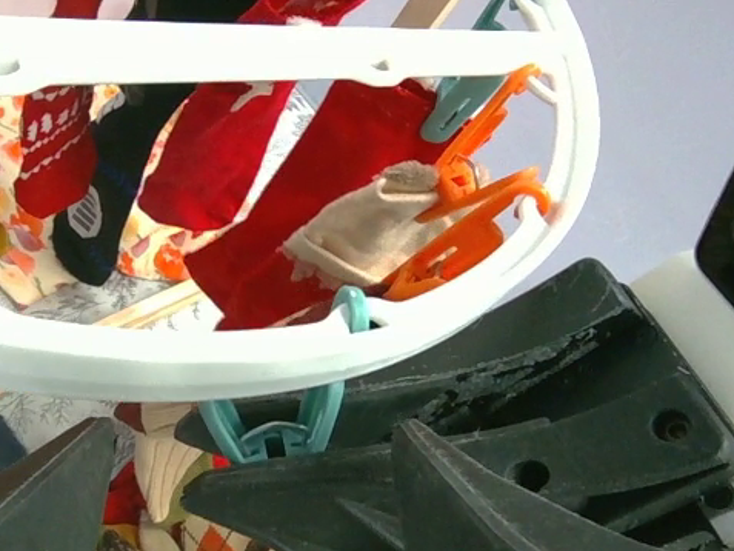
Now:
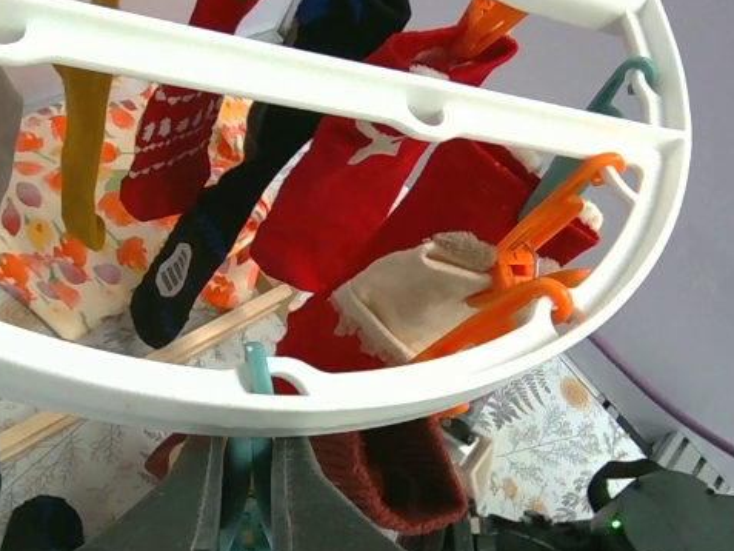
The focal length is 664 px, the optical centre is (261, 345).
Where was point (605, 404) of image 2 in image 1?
hidden
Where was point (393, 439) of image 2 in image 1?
hidden
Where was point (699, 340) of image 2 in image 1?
hidden
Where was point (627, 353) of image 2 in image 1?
hidden
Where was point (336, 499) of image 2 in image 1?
on the gripper
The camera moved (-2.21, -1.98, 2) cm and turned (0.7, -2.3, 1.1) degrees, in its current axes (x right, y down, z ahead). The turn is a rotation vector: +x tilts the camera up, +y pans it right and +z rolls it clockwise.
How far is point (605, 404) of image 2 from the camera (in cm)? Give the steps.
Match in image 1: hidden, so can't triangulate
Depth ≈ 83.1 cm
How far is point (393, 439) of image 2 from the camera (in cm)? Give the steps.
Match in image 1: hidden, so can't triangulate
Depth ≈ 23.3 cm
